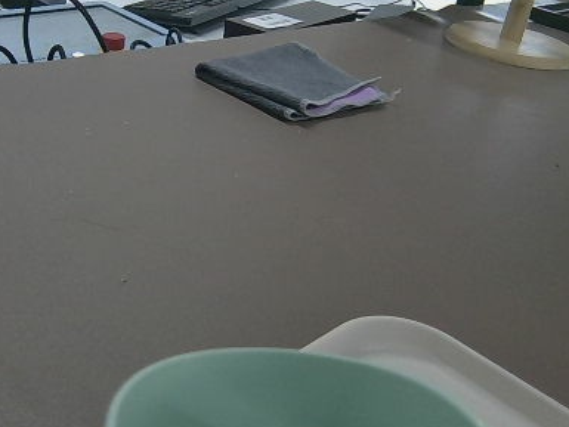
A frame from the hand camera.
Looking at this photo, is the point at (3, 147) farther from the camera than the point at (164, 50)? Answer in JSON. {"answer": false}
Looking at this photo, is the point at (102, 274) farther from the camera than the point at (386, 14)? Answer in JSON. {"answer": false}
